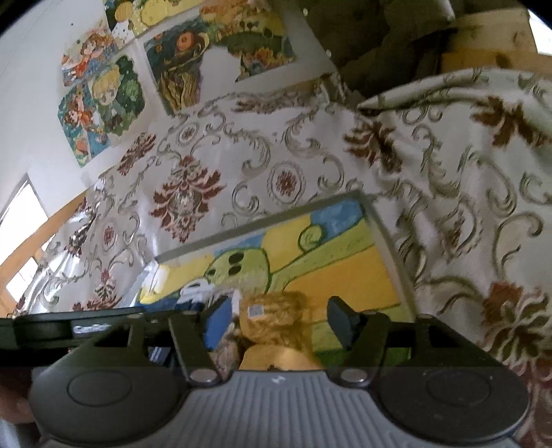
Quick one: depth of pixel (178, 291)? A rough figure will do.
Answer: Estimated at 35 centimeters.
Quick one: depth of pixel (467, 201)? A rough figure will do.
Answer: Estimated at 18 centimeters.
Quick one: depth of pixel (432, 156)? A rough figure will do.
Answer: Estimated at 29 centimeters.
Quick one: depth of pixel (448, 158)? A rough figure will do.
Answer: Estimated at 26 centimeters.
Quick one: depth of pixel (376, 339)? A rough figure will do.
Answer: Estimated at 7 centimeters.
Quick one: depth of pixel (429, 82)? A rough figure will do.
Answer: Estimated at 30 centimeters.
